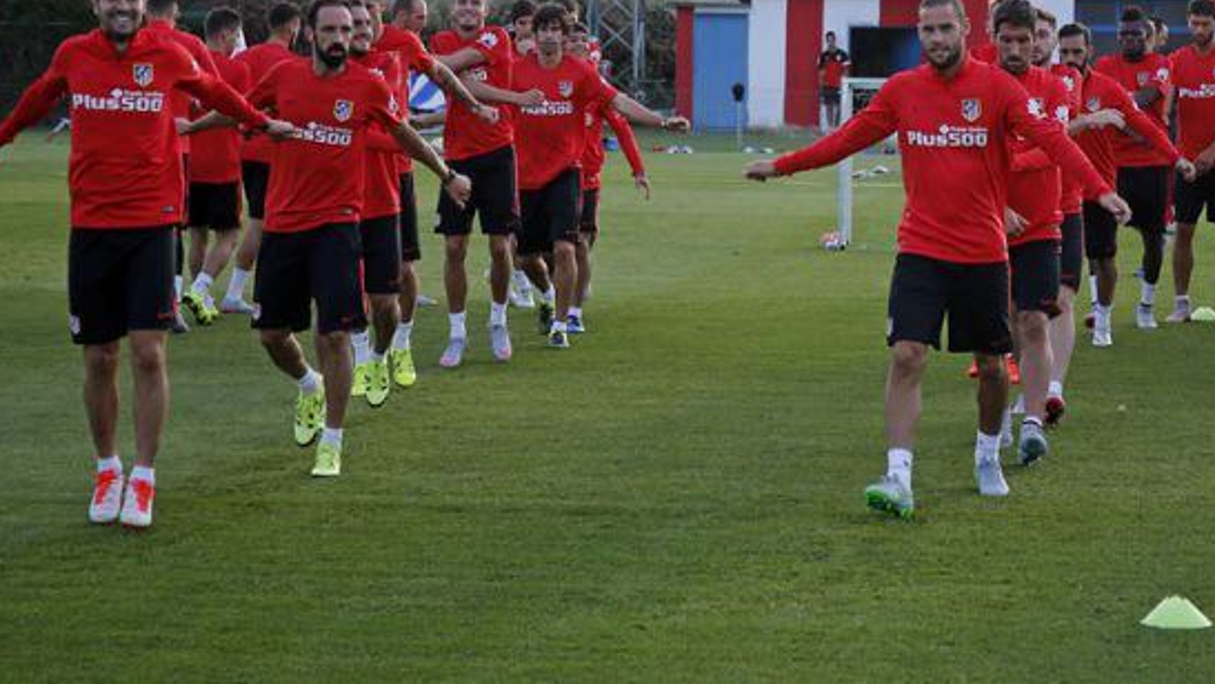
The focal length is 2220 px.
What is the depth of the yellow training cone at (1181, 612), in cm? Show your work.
Endpoints: (1139, 620), (1211, 620)
Actual size ≈ 23.2 cm
Apparent size = 1211 - 1139 = 72 px
Distance from the camera = focal length · actual size / apparent size = 2220 · 23.2 / 72 = 715.3 cm
